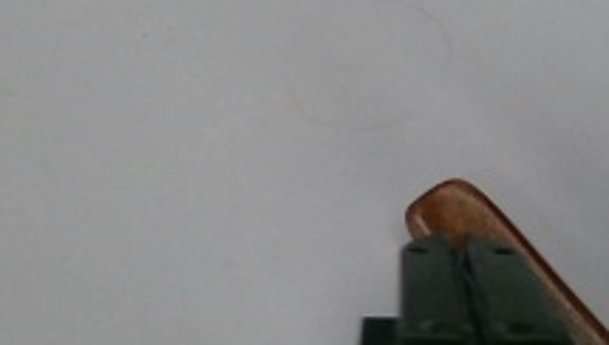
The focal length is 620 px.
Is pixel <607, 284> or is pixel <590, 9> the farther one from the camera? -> Pixel <590, 9>
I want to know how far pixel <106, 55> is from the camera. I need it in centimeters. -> 16.7 cm
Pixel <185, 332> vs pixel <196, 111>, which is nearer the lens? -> Pixel <185, 332>
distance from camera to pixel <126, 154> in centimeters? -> 14.8 cm
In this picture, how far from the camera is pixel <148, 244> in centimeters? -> 13.3 cm
